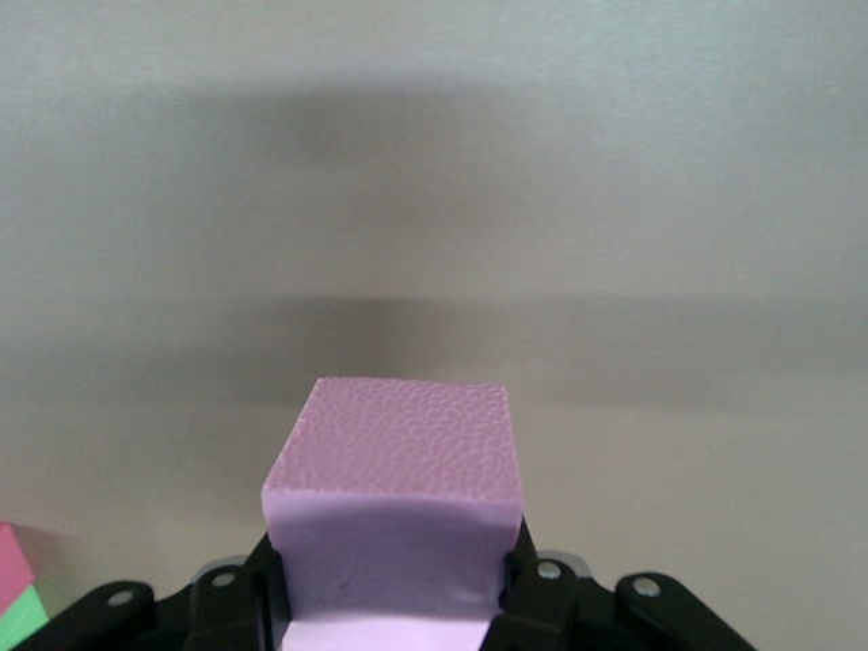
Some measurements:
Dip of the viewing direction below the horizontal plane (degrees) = 65
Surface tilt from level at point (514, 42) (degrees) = 0
